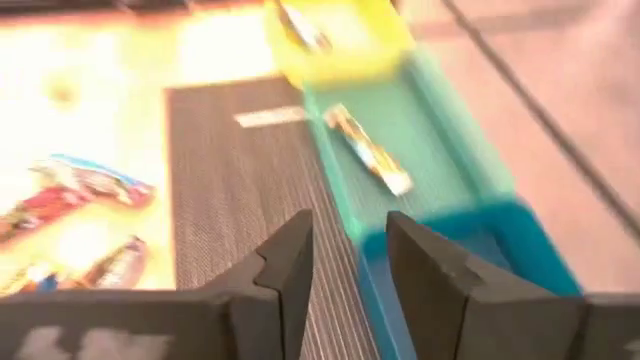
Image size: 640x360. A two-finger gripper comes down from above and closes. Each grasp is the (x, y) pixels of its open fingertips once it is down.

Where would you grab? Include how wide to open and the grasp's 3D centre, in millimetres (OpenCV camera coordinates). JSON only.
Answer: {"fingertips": [[345, 160], [373, 136]], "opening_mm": 58, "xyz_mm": [53, -42, 427]}

